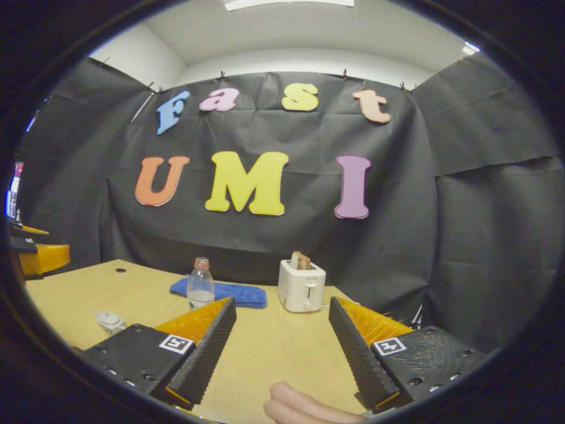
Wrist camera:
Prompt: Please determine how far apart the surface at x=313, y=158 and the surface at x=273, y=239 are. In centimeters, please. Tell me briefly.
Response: Looks like 45.6 cm.

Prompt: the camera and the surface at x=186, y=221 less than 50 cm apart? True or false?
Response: false

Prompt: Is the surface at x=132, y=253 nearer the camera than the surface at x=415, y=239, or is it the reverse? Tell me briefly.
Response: The surface at x=415, y=239 is closer to the camera.

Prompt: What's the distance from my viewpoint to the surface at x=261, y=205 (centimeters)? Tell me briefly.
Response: The camera is 83.3 cm from the surface at x=261, y=205.

